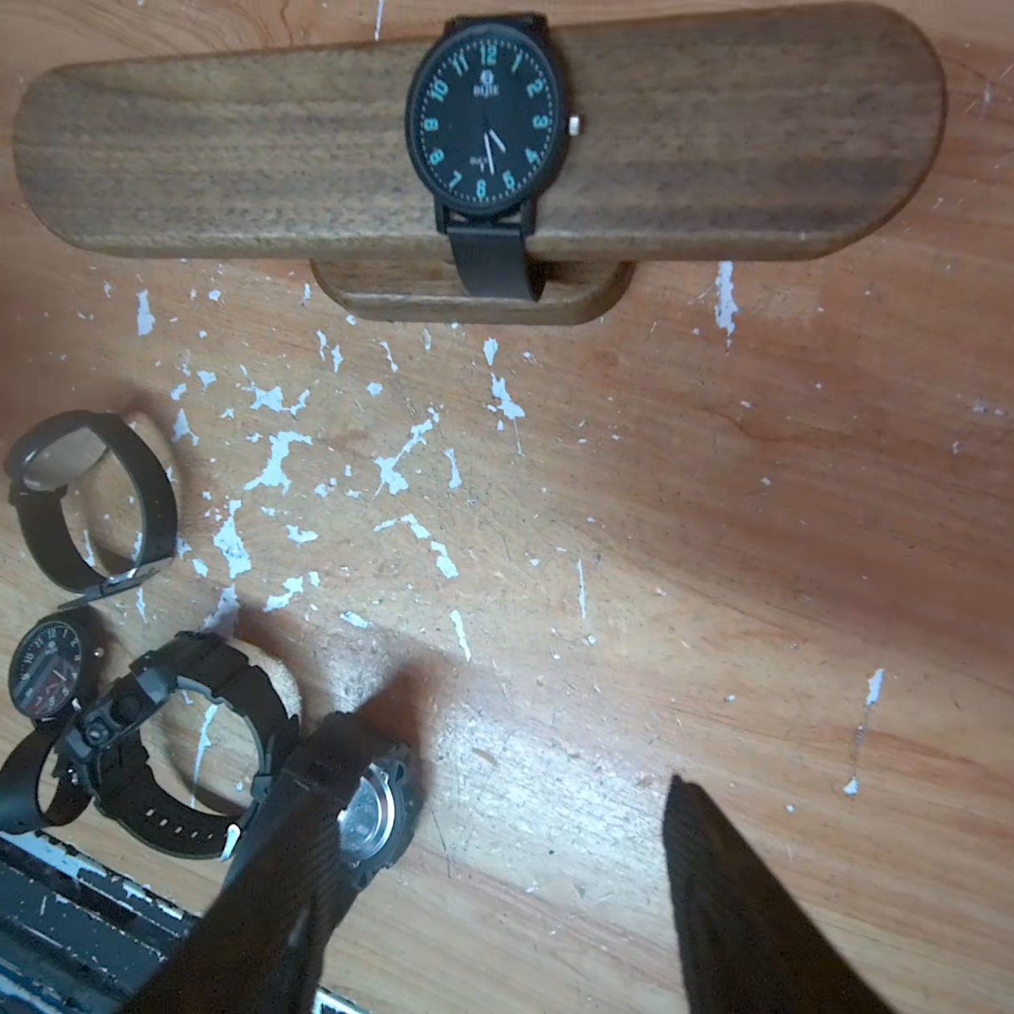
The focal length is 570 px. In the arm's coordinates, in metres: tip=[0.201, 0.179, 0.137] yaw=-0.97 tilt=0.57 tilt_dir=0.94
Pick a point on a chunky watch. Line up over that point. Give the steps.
Chunky watch: at (372, 817)
Going straight down, the gripper lands at: (576, 661)
Gap right in the picture ~ -0.071 m
Gap up in the picture ~ -0.051 m
Picture right, in the arm's axes = (cos(yaw), sin(yaw)) = (cos(-0.97), sin(-0.97)) = (0.565, -0.825)
Picture up, in the arm's axes = (-sin(yaw), cos(yaw)) = (0.825, 0.565)
Move = gap right * picture right + gap up * picture up = -0.071 * (0.565, -0.825) + (-0.051) * (0.825, 0.565) = (-0.082, 0.030) m
New position = tip + move = (0.201, 0.179) + (-0.082, 0.030) = (0.119, 0.209) m
Distance to move = sqrt((-0.082)**2 + 0.030**2) = 0.087 m
Lined up already (within 0.02 m)? 0.087 >= 0.02, so no
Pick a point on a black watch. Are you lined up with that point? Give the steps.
Black watch: at (490, 124)
Going straight down, the gripper lands at: (576, 661)
Gap right in the picture ~ -0.011 m
Gap up in the picture ~ 0.135 m
Picture right, in the arm's axes = (cos(yaw), sin(yaw)) = (cos(-0.97), sin(-0.97)) = (0.565, -0.825)
Picture up, in the arm's axes = (-sin(yaw), cos(yaw)) = (0.825, 0.565)
Move = gap right * picture right + gap up * picture up = -0.011 * (0.565, -0.825) + 0.135 * (0.825, 0.565) = (0.105, 0.085) m
New position = tip + move = (0.201, 0.179) + (0.105, 0.085) = (0.306, 0.264) m
Distance to move = sqrt(0.105**2 + 0.085**2) = 0.135 m
Lined up (within 0.02 m)? 0.135 >= 0.02, so no
